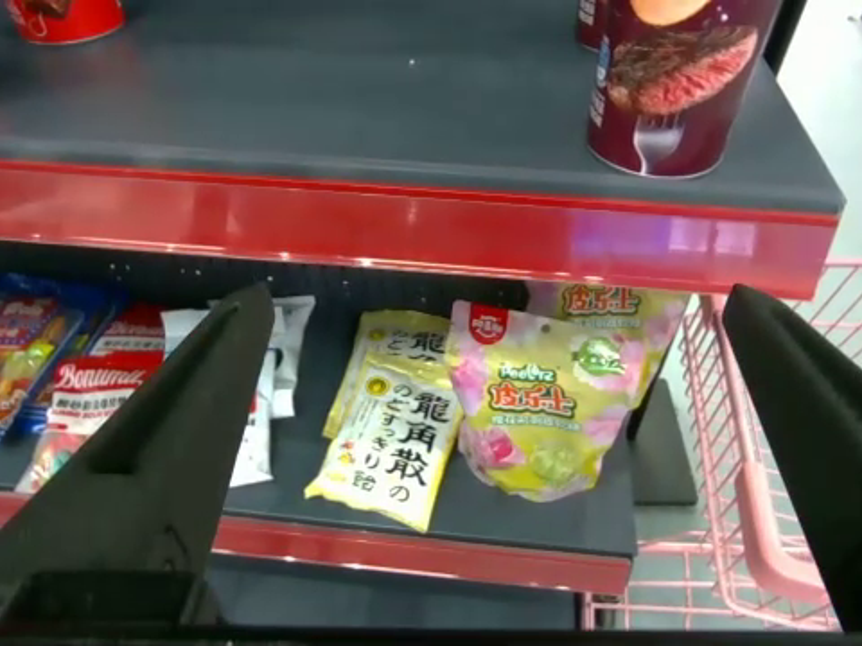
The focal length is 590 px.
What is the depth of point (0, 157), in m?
0.290
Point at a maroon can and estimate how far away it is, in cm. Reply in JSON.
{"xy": [681, 45], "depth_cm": 23.0}
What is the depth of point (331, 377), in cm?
71.1
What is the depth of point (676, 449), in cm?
121.2
